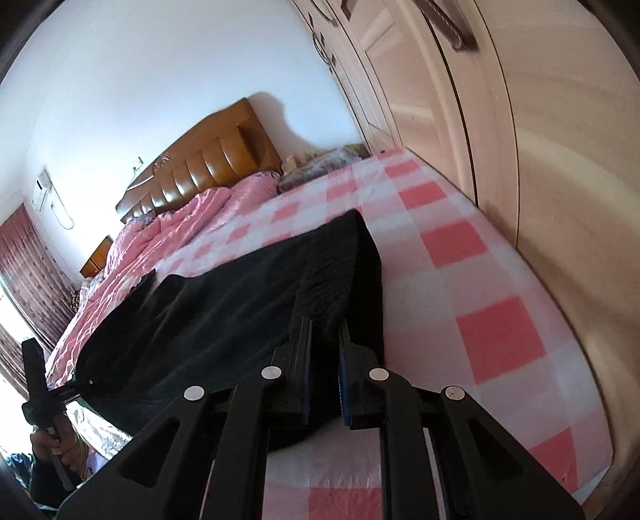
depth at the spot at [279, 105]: 145.8cm
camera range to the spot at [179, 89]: 130.0cm
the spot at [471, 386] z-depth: 12.1cm
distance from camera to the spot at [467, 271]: 18.5cm
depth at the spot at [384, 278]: 22.5cm
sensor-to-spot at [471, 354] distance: 13.7cm
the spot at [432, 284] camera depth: 19.4cm
